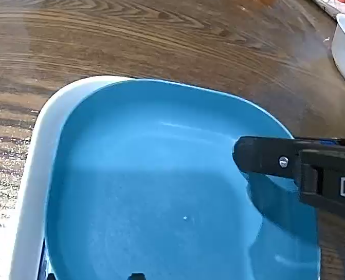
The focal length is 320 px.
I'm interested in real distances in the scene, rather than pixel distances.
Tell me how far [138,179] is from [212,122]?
0.174ft

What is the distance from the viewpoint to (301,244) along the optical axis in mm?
139

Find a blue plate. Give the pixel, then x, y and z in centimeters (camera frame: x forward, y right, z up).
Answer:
[158, 203], at (14.2, -0.6, -2.9)

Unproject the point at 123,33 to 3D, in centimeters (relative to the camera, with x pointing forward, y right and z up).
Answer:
(24.1, -3.5, 8.6)

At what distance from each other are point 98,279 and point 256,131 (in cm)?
11.1

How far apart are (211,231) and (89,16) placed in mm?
196

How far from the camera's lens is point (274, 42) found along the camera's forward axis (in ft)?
1.020

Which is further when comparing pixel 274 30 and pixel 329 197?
pixel 274 30

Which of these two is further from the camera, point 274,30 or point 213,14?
point 274,30

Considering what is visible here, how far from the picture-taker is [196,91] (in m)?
0.164

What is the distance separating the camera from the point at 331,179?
8.4 centimetres

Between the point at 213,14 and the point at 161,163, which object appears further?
the point at 213,14

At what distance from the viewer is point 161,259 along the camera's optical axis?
129 mm

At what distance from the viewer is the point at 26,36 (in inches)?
8.32

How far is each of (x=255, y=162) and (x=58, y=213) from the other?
0.099 metres

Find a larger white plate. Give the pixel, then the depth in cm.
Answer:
(29, 196), 11.2 cm

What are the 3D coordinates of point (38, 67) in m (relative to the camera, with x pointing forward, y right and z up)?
(0.195, -0.086, 0.052)

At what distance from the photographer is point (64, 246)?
11.1 centimetres

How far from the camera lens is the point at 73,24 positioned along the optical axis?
23.3 cm
